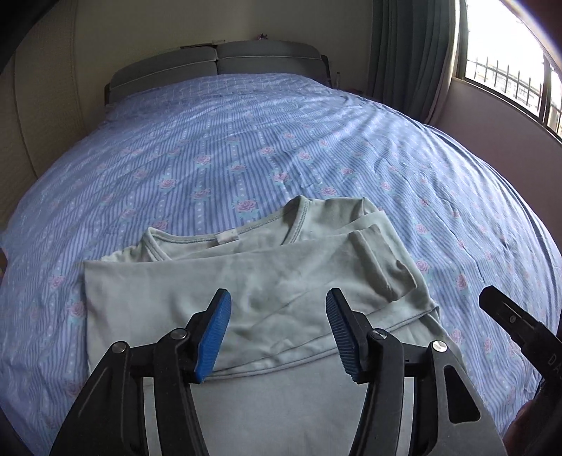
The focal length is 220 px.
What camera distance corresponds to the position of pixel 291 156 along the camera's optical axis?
0.305 m

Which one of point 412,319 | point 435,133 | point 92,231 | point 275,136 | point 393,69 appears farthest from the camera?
point 393,69

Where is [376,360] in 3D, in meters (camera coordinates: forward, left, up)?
(0.062, -0.035, -0.043)

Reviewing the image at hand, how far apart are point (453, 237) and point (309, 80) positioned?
1377mm

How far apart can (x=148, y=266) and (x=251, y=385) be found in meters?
0.138

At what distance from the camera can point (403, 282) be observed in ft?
0.558

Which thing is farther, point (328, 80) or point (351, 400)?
point (328, 80)

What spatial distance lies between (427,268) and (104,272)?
0.331 metres

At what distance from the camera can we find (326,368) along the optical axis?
0.435ft

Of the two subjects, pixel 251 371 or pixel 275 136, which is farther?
pixel 275 136

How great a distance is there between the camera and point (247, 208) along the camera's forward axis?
23.4cm

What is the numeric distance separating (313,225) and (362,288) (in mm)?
80

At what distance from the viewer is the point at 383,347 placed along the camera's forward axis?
6.4 centimetres

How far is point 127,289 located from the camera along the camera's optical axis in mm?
158

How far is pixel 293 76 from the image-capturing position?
1122 mm

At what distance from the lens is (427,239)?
0.723 feet

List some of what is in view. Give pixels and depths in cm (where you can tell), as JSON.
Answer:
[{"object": "window", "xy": [492, 63]}, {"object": "grey headboard", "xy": [218, 63], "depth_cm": 119.4}]

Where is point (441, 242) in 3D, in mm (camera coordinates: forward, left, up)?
(216, -206, -5)
